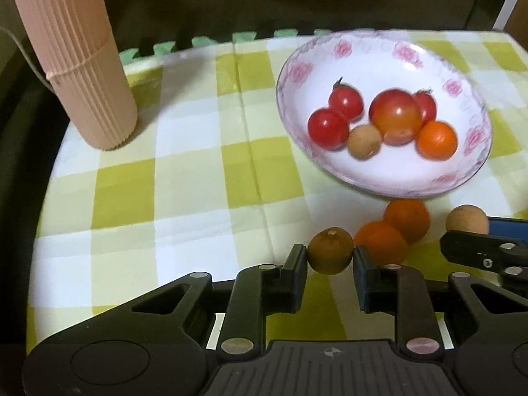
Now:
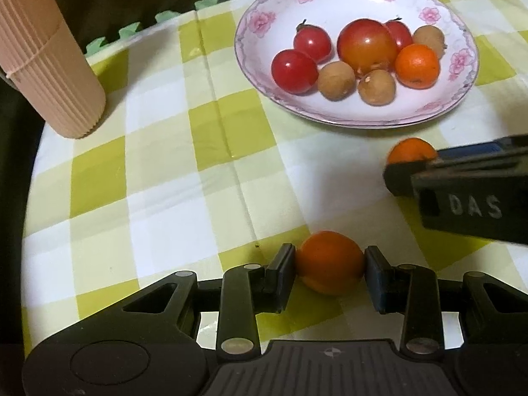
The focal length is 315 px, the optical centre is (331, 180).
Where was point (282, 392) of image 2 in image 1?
on the gripper
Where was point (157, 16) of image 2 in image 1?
[194, 40]
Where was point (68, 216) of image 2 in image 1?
[89, 227]
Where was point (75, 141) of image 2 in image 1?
[101, 152]
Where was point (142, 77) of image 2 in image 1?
[175, 102]
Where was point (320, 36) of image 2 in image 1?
[355, 97]
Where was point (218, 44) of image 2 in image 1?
[253, 84]
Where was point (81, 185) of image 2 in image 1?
[105, 199]
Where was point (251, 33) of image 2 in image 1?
[290, 82]
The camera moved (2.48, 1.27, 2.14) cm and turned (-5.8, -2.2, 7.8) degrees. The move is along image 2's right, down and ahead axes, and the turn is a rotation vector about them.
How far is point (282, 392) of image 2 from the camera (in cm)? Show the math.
Match in image 1: it moves with the camera, so can't triangulate
Depth by eye ≈ 4.7 cm
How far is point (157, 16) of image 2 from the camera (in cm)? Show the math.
Match in image 1: (194, 40)
Lens distortion: too large to triangulate
Depth by eye ≈ 26.3 cm
